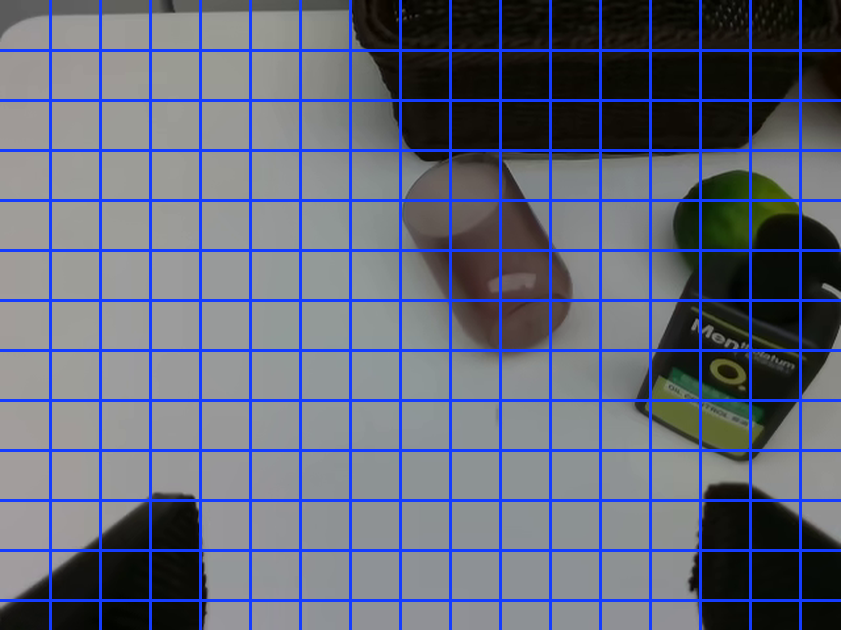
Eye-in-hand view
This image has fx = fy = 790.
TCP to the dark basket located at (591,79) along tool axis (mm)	386
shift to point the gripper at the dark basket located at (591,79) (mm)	right 96, up 22
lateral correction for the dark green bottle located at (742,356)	right
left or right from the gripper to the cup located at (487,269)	right
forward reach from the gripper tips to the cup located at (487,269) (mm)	281
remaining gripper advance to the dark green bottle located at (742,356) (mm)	205
